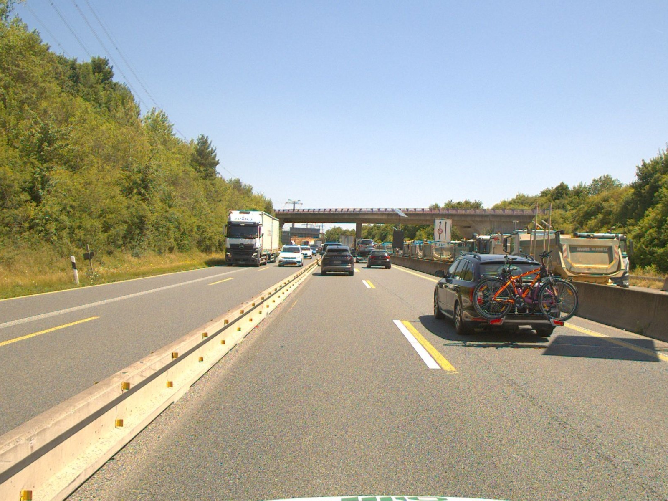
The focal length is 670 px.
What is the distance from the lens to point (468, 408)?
6.50 m

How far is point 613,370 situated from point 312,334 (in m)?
5.23

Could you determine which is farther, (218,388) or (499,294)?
(499,294)

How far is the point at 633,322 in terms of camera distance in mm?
13706

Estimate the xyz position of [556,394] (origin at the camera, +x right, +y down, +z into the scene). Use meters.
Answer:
(2.41, 1.48, 7.23)

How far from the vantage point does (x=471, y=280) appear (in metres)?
11.9

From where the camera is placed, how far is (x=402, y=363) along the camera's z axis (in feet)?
29.8

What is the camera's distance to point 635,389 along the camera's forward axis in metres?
7.48

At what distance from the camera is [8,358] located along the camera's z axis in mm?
9173

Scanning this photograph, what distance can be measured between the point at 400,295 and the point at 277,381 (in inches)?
584

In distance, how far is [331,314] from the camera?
51.2ft

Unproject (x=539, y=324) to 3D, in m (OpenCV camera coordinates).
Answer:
(3.20, 1.10, 10.41)

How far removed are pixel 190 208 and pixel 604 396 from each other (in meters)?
59.2

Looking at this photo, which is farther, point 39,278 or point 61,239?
point 61,239

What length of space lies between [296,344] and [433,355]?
7.51 ft

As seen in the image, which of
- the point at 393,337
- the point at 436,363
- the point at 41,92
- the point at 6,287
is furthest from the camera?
the point at 41,92

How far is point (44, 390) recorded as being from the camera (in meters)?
7.23

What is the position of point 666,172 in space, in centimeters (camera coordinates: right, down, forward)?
(3791, -852, 7553)

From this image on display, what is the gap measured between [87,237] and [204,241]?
29265mm

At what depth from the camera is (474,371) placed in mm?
8523

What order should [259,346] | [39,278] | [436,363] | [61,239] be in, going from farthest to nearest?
[61,239] > [39,278] > [259,346] > [436,363]

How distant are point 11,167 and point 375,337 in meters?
21.9

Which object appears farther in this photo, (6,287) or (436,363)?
(6,287)
